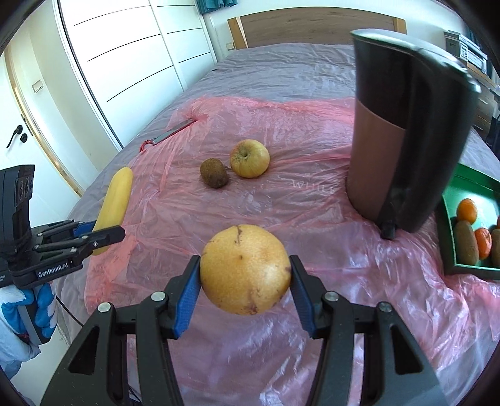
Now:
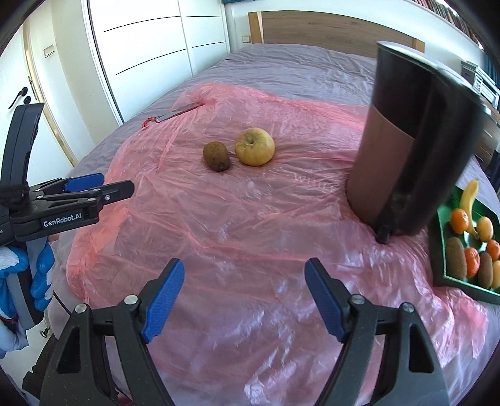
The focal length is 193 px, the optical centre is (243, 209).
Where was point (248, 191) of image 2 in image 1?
[248, 205]
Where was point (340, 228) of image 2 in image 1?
[342, 231]
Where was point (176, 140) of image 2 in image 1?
[174, 162]
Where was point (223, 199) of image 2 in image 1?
[224, 217]
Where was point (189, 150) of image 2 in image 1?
[187, 170]
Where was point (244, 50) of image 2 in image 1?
[230, 58]
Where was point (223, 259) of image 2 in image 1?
hidden
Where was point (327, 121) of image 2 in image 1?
[319, 119]
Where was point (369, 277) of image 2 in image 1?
[376, 276]
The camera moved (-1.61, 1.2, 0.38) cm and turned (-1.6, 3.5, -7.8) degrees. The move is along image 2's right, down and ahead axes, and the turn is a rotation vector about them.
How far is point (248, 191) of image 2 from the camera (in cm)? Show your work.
In image 1: (248, 205)
Lens distortion: small
Corrected for the turn = (248, 205) rotated by (1.6, -3.5, 7.8) degrees = (237, 200)
Disparity in x = 237 - 248 = -11 px
Pixels from centre = 237 - 243 = -6 px
Depth = (focal length × move right - pixels from centre × move ahead) / disparity = (193 × (-1.61) - (-6) × 0.38) / (-11) = (-310.73 - (-2.28)) / (-11) = -308.45 / (-11) = 28.0 cm
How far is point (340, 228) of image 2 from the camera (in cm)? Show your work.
In image 1: (342, 231)
Lens distortion: too large to triangulate
Estimated depth ≈ 21.4 cm
